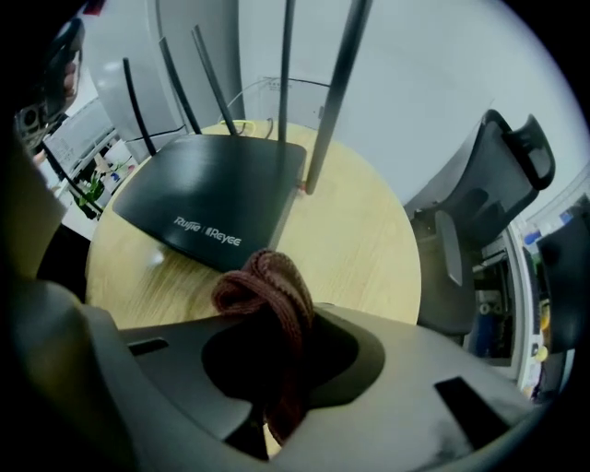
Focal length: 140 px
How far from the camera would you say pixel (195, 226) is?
0.104 m
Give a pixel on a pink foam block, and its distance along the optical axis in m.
pink foam block not found
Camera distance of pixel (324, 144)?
0.109 m
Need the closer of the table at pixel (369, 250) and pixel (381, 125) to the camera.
the table at pixel (369, 250)
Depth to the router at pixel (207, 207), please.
0.113 m
